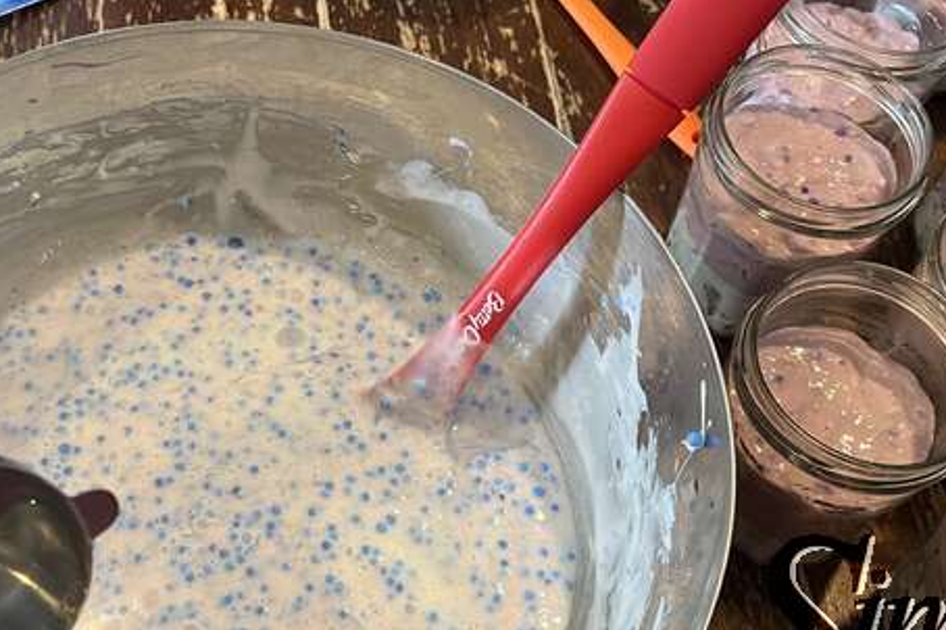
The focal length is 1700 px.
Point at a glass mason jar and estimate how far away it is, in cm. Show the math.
Location: (867, 391)
Edges: (742, 551), (928, 288)
Size in pixels = sqrt((928 - 742)**2 + (551 - 288)**2) = 322 px
Physical size ~ 10.3 cm
Distance from the camera = focal length * physical size / size in pixels = 1700 * 10.3 / 322 = 54.4 cm
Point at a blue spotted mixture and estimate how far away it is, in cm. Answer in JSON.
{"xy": [261, 562], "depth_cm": 54.4}
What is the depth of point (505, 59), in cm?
65.3
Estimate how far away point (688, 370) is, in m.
0.522
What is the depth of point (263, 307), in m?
0.600
